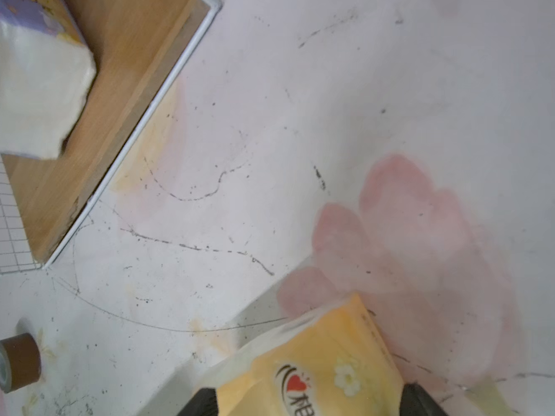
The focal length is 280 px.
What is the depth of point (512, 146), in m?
0.11
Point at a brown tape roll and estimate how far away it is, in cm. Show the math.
Location: (15, 352)
Opposite edges: (9, 338), (23, 386)
Size in the image = sqrt((23 - 9)^2 + (386 - 338)^2) = 50 px
Real size ≈ 5.3 cm
Depth = focal length * real size / size in the image = 280 * 5.3 / 50 = 29.7 cm
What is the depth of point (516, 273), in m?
0.11
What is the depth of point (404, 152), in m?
0.12
